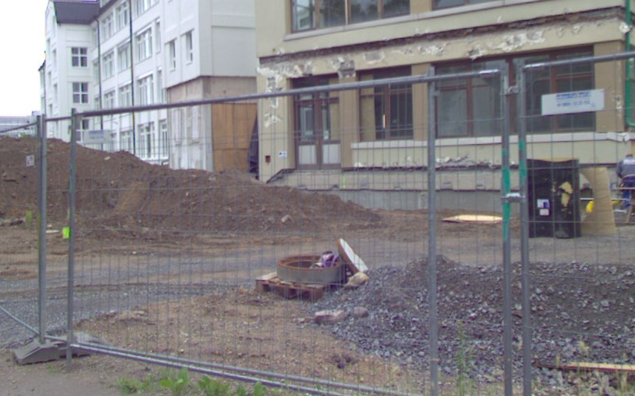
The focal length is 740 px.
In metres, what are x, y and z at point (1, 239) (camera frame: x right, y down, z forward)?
(-7.10, 0.93, 16.04)

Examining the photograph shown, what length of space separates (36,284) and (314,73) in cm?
1889

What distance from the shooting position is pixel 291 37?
93.1ft

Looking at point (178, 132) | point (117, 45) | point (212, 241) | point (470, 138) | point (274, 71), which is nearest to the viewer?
point (212, 241)

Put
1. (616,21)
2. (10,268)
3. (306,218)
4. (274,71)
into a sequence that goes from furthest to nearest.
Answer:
1. (274,71)
2. (616,21)
3. (306,218)
4. (10,268)

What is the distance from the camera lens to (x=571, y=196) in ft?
48.1

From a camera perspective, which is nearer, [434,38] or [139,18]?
[434,38]

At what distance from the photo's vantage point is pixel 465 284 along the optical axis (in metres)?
7.08

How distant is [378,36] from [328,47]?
2072 mm

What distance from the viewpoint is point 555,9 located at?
76.2 ft

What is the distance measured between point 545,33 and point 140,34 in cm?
4621

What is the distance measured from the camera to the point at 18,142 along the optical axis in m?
23.0

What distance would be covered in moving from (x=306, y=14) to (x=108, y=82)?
4635 centimetres

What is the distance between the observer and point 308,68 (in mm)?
28083

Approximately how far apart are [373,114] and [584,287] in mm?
21012

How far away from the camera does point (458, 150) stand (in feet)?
82.5

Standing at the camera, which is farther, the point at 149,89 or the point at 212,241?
the point at 149,89

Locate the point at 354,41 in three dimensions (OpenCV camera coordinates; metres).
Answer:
(1.28, -5.49, 26.90)

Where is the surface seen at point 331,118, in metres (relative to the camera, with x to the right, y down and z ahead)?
(0.57, -3.48, 33.45)

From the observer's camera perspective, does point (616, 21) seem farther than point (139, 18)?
No

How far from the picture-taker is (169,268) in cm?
1175

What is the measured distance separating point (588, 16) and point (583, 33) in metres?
0.48

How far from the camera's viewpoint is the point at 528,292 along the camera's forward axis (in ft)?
21.8
